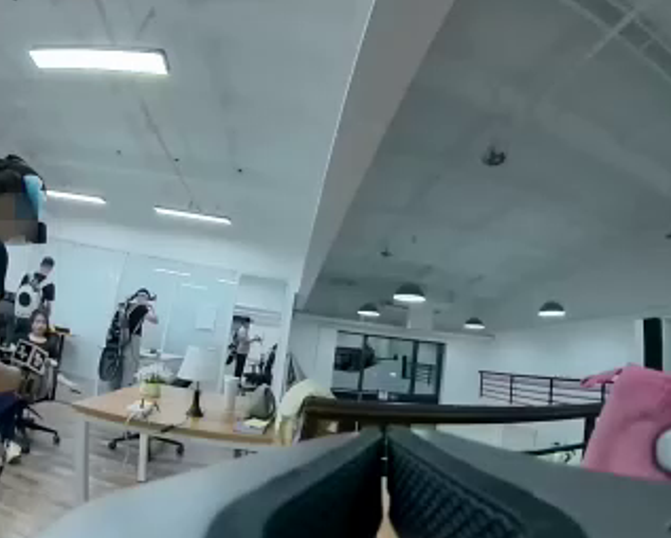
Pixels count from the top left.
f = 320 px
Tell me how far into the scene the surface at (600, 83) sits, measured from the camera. About 74.9 inches.
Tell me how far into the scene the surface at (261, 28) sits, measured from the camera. About 92.6 inches.
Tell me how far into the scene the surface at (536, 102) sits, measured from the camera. About 91.7 inches.
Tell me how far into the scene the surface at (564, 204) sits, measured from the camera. About 139.4 inches.
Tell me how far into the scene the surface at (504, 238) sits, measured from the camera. About 185.9 inches.
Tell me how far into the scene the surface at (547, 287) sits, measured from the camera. About 215.8 inches.
